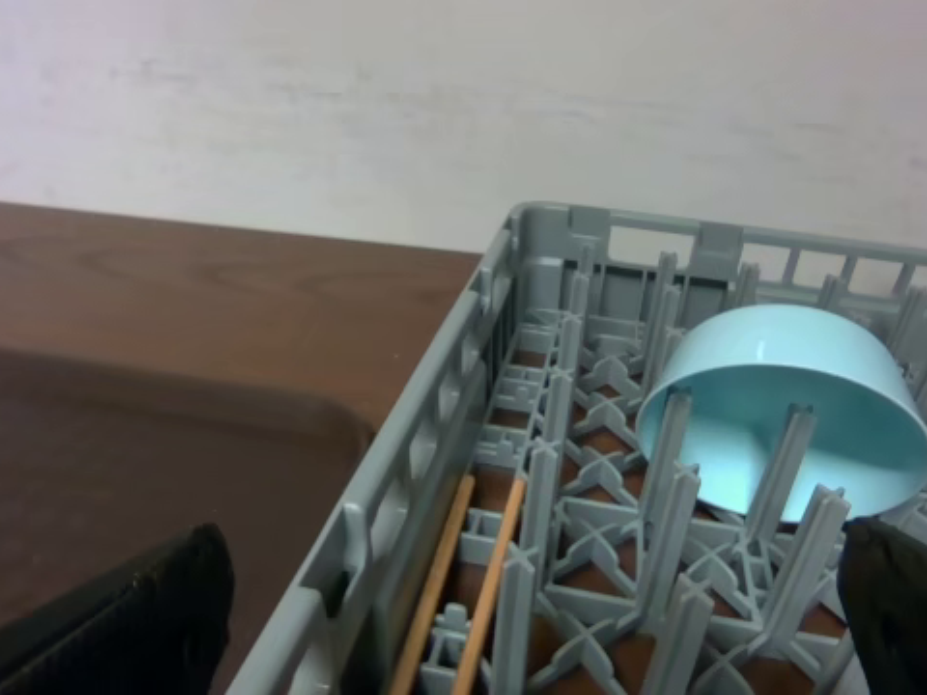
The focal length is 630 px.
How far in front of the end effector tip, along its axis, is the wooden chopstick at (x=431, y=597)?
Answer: 11.9 cm
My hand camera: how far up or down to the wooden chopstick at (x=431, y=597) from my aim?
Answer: down by 13.1 cm
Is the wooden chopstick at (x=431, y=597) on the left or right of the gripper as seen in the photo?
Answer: left
